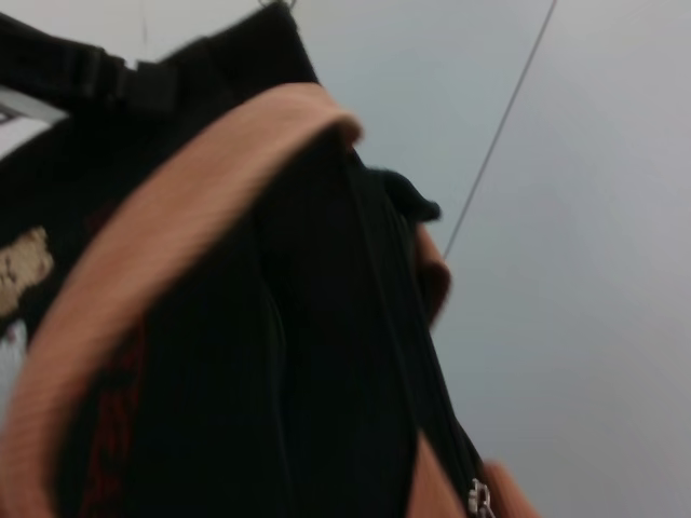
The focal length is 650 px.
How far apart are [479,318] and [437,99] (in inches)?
9.18

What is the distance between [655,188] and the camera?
54.5 cm

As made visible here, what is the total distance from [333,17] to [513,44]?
0.743ft

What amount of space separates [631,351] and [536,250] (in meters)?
0.11

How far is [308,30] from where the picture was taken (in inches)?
30.47

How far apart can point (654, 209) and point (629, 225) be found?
22 millimetres

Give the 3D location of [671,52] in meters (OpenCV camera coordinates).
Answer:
(0.275, -0.181, 0.571)

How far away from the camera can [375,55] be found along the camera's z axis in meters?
0.72

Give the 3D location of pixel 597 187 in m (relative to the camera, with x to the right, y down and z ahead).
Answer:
(0.211, -0.063, 0.567)

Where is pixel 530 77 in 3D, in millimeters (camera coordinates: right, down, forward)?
(169, -175, 626)

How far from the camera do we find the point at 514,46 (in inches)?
25.23

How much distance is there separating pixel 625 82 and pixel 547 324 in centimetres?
22.6

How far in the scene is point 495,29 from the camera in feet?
2.15

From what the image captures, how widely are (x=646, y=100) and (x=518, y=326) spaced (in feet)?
0.73

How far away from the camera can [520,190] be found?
1.965 feet

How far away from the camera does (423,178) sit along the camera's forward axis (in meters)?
0.65

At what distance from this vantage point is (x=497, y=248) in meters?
0.59

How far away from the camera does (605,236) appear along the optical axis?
0.55 m
